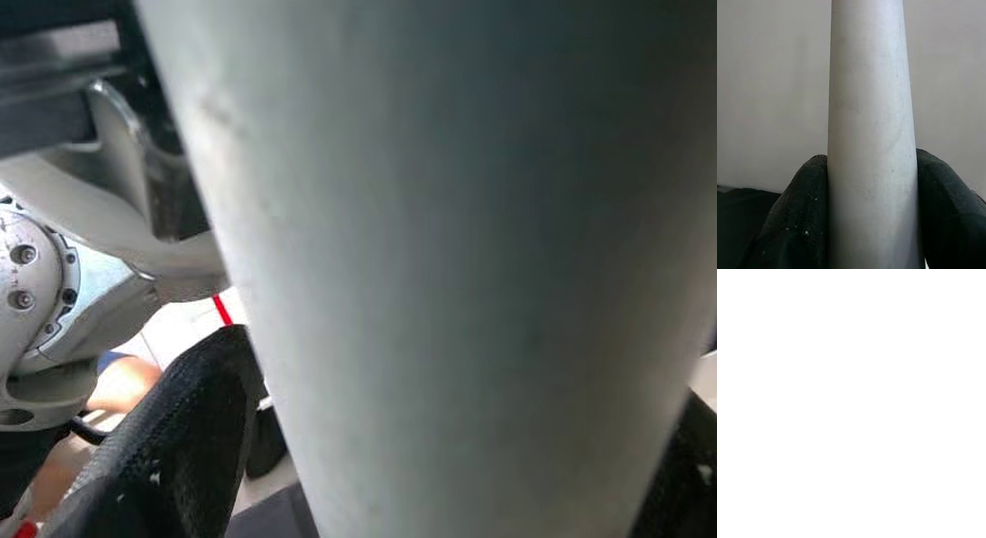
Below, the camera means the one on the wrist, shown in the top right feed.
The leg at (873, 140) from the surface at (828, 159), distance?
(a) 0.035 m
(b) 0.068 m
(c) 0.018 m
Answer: (c)
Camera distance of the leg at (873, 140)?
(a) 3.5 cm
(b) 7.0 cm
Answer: (b)
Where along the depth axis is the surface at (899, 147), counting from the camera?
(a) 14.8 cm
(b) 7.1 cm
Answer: (b)
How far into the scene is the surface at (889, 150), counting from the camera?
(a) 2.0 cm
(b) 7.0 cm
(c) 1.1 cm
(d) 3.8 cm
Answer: (b)
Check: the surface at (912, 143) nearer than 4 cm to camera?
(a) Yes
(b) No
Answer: (b)
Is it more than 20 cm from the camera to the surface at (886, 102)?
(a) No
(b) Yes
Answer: (a)
